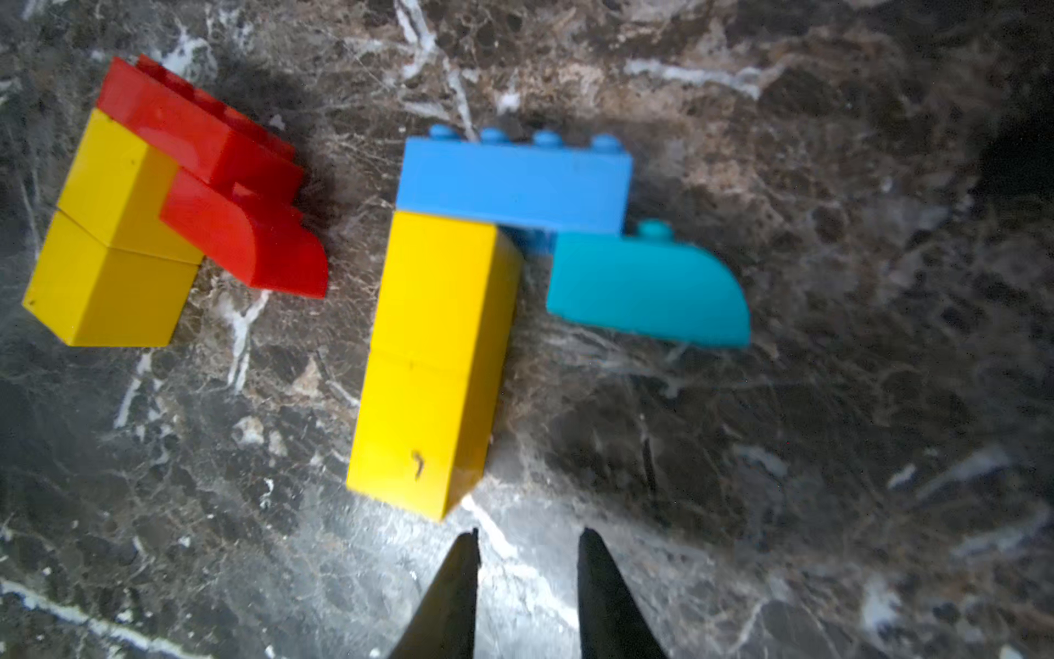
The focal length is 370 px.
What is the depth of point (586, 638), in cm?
8.3
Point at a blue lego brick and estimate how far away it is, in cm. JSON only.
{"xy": [653, 286], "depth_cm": 8.9}
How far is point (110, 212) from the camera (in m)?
0.133
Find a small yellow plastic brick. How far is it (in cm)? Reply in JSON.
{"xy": [118, 182], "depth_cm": 13.2}
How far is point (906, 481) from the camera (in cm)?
10.3
